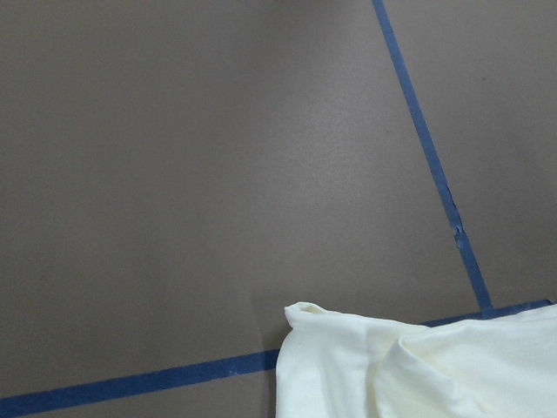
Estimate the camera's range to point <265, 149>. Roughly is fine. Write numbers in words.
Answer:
twenty-eight centimetres
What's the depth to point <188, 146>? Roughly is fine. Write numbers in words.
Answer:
twenty-seven centimetres
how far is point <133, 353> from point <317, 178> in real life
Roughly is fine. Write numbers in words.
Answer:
sixteen centimetres
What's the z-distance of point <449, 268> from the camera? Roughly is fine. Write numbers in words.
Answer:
twenty-seven centimetres
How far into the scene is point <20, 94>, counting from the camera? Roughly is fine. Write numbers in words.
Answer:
twenty-seven centimetres
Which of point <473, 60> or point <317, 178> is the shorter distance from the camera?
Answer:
point <317, 178>
